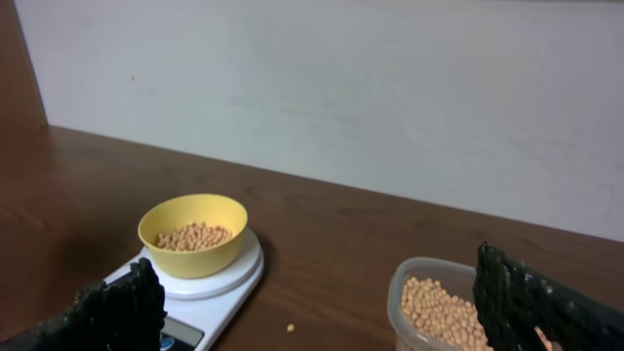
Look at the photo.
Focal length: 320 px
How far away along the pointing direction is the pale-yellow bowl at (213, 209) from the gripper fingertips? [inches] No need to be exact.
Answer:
11 inches
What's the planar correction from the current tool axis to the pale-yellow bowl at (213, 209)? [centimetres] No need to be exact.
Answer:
left: 13 centimetres, down: 14 centimetres
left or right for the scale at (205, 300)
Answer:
left
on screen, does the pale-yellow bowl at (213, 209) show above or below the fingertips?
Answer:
above
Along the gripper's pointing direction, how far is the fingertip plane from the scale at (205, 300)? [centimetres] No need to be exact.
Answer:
17 centimetres
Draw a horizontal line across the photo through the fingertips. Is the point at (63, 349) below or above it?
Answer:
below
